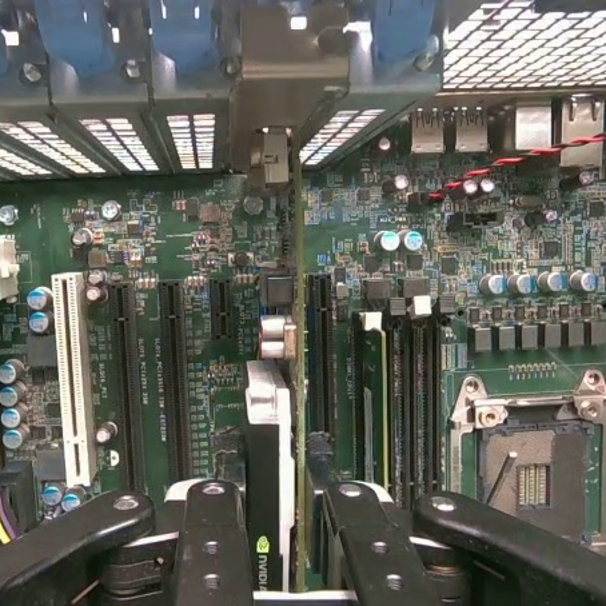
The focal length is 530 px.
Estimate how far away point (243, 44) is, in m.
0.103
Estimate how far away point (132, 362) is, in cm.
22.0
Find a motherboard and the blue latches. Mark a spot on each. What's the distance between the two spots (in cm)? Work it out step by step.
Motherboard: at (162, 232), depth ~ 21.8 cm
Blue latches: at (68, 19), depth ~ 9.1 cm
Gap across the image ~ 2.3 cm
Depth gap = 21.8 - 9.1 = 12.7 cm
Distance = sqrt(gap across the image**2 + depth gap**2) = sqrt(2.3**2 + 12.7**2) = 12.9 cm
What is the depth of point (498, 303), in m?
0.227
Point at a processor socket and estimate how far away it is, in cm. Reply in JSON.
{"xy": [535, 458], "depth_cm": 23.2}
